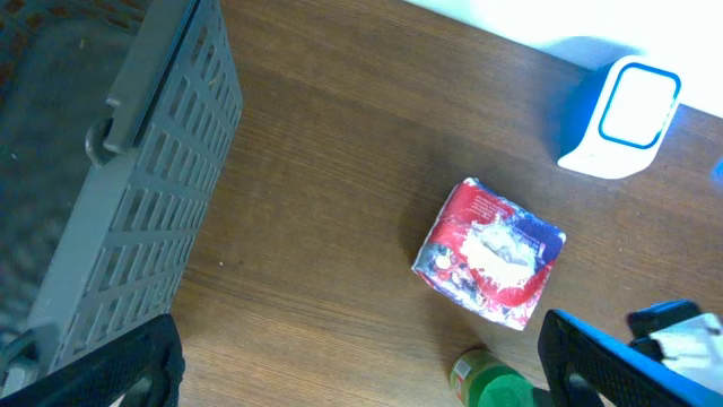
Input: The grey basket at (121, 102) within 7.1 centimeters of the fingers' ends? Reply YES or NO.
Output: NO.
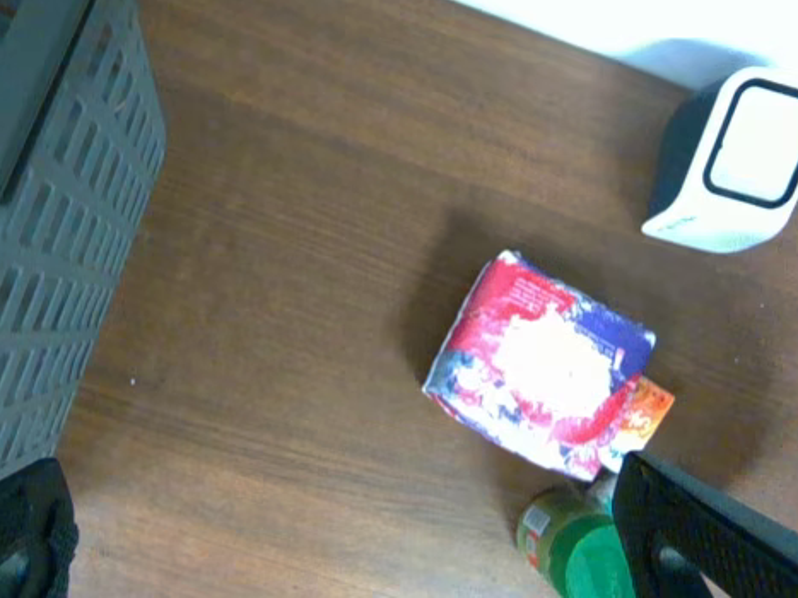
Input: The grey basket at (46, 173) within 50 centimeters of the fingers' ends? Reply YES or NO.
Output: YES.
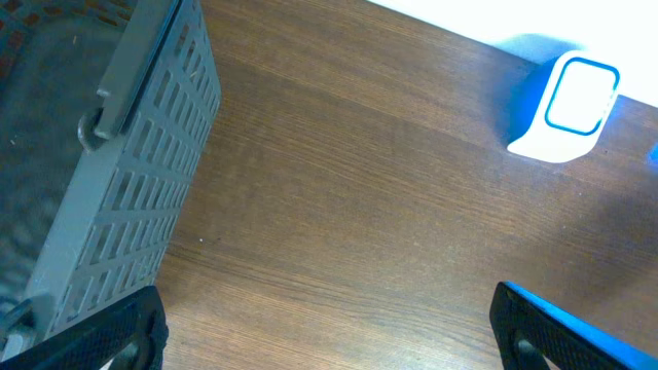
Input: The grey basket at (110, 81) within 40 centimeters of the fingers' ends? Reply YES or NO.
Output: YES.
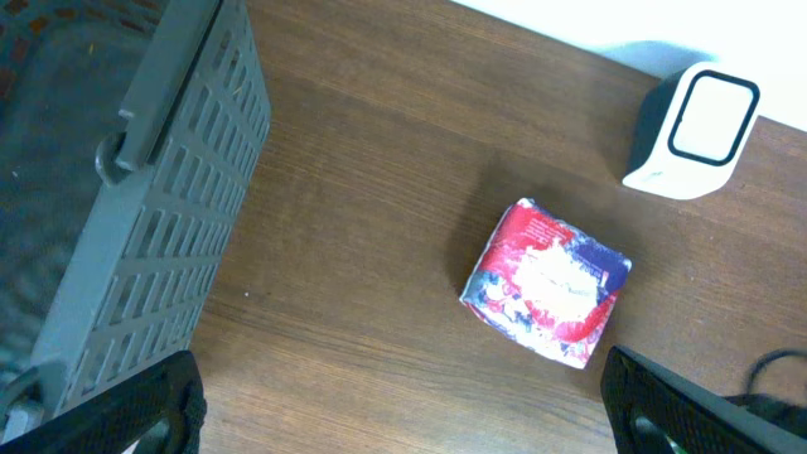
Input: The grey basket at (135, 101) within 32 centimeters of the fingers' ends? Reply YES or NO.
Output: YES.
